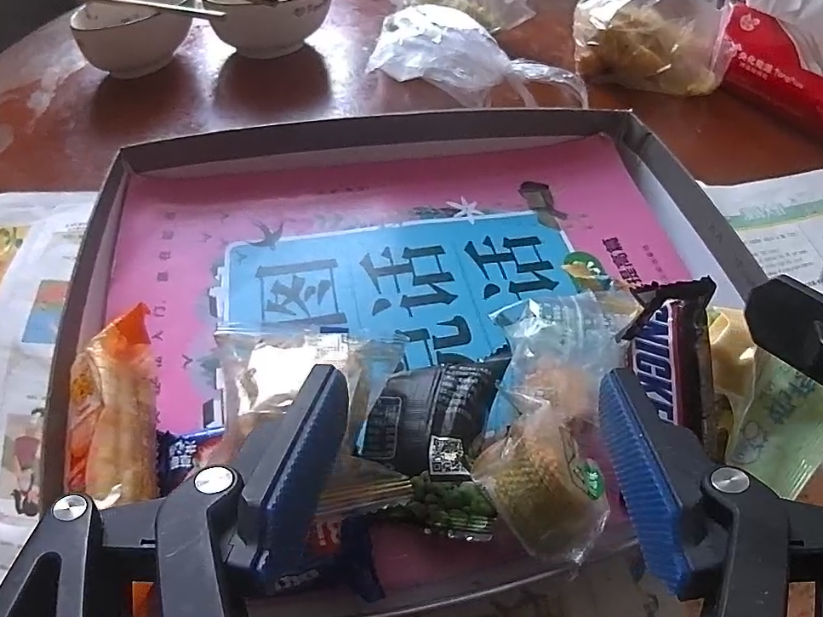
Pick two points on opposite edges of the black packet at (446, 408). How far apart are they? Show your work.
Actual span ≈ 3.5 cm
Edges: (383, 387), (485, 422)
Span in pixels = √((485 - 383)² + (422 - 387)²) = 108 px
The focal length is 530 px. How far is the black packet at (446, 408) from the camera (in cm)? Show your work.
Distance = focal length × actual span / span in pixels = 530 × 3.5 / 108 = 17.2 cm
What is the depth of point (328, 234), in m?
0.248
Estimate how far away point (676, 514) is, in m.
0.071
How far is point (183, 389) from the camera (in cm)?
17.9
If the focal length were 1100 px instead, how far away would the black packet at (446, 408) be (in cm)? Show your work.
Distance = focal length × actual span / span in pixels = 1100 × 3.5 / 108 = 35.6 cm
